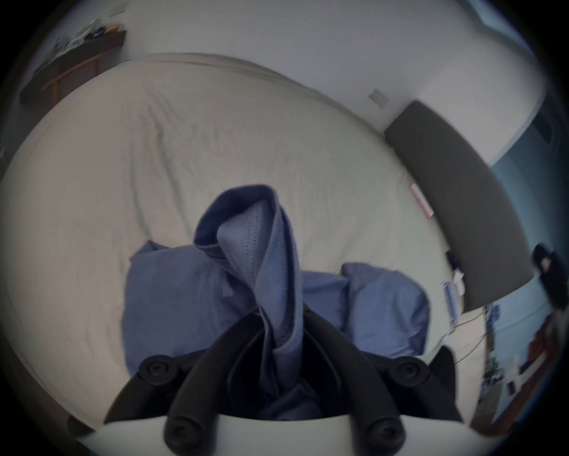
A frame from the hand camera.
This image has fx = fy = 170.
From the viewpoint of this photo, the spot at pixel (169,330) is 10.9 cm away.
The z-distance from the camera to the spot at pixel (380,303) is 20.6 cm.
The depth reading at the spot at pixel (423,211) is 65.0 cm.
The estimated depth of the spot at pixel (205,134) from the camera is 25.6 cm.
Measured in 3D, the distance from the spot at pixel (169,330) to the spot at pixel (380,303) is 26.2 cm.
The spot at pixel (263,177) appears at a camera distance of 26.4 cm.
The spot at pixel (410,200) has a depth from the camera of 60.7 cm.
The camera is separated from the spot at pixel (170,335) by 10.7 cm.
